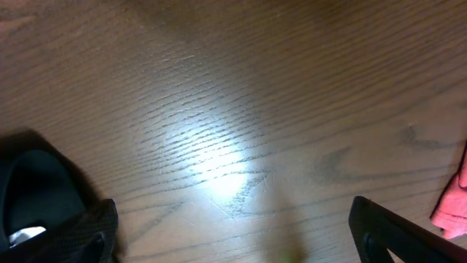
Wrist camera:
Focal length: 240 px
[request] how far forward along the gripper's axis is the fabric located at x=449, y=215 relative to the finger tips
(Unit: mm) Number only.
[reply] 113
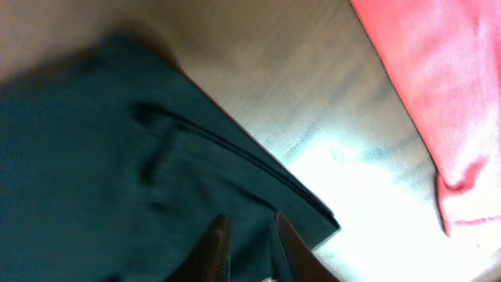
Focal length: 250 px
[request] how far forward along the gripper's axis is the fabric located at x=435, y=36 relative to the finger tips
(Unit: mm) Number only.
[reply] 84
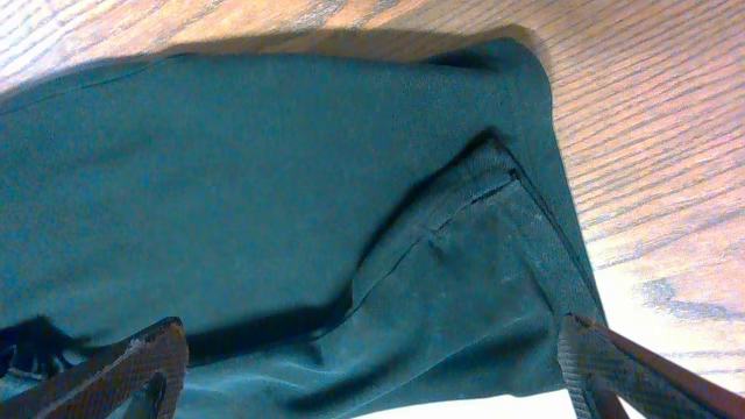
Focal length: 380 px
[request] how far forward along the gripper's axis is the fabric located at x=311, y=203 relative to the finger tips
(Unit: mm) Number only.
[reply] 139
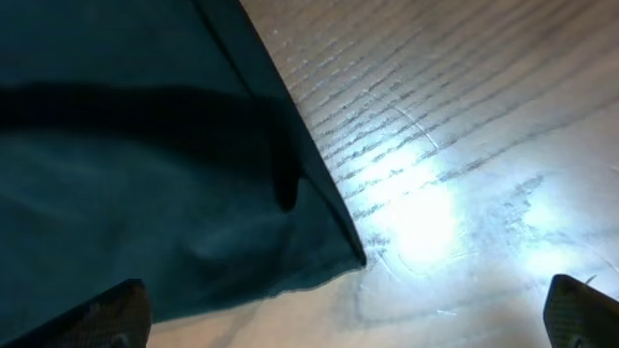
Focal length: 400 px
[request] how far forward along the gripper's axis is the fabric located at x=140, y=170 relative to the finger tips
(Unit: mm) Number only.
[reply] 99
